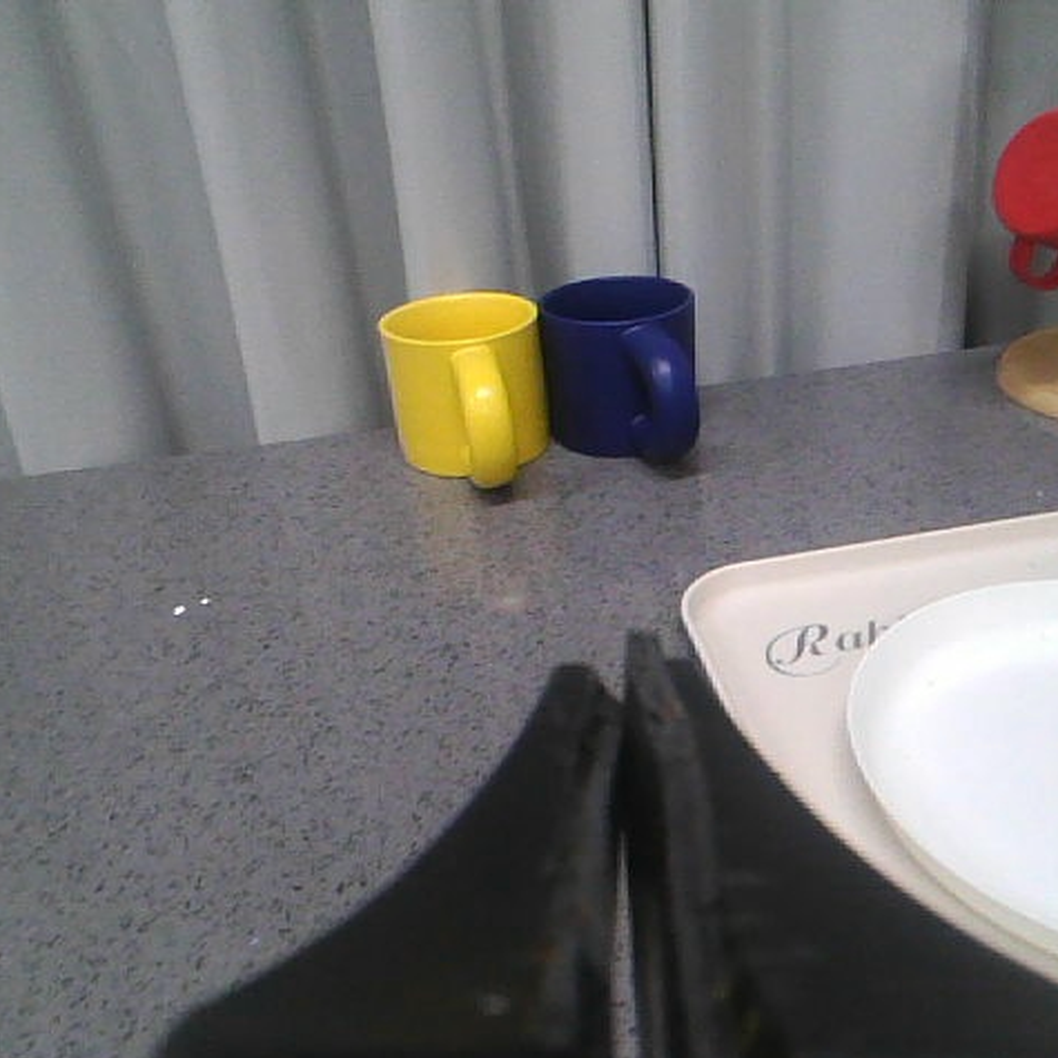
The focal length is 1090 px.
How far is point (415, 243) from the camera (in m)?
0.635
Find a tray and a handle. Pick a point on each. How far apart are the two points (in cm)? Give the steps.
Tray: pixel (782, 629), depth ≈ 45.4 cm
Handle: pixel (475, 366), depth ≈ 56.2 cm
Difference in the image plane ≈ 18.7 cm
Depth difference = 56.2 − 45.4 = 10.8 cm
Distance = √(difference in the image plane² + depth difference²) = √(18.7² + 10.8²) = 21.6 cm
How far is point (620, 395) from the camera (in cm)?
59.6
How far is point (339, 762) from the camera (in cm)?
40.1
